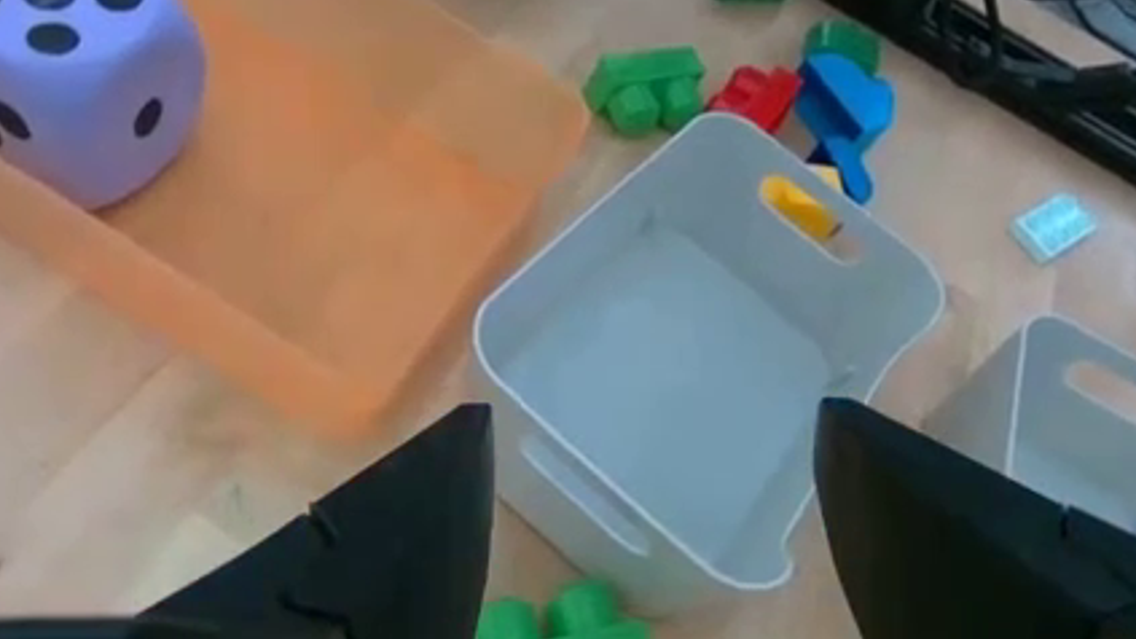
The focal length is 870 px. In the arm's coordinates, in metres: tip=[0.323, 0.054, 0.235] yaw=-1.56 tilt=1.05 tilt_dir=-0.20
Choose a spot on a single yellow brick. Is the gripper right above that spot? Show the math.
Single yellow brick: at (798, 208)
Going straight down, the gripper lands: below the image
Gap right in the image ≈ 0.169 m
Gap up in the image ≈ 0.237 m
Image right, in the arm's axes = (cos(yaw), sin(yaw)) = (cos(-1.56), sin(-1.56)) = (0.011, -1.000)
Image up, in the arm's axes = (-sin(yaw), cos(yaw)) = (1.000, 0.011)
Move = gap right * image right + gap up * image up = 0.169 * (0.011, -1.000) + 0.237 * (1.000, 0.011) = (0.239, -0.166) m
New position = tip + move = (0.323, 0.054) + (0.239, -0.166) = (0.562, -0.112) m
Length of the move = sqrt(0.239^2 + (-0.166)^2) = 0.291 m
Lined up (within 0.02 m)? 0.291 >= 0.02, so no
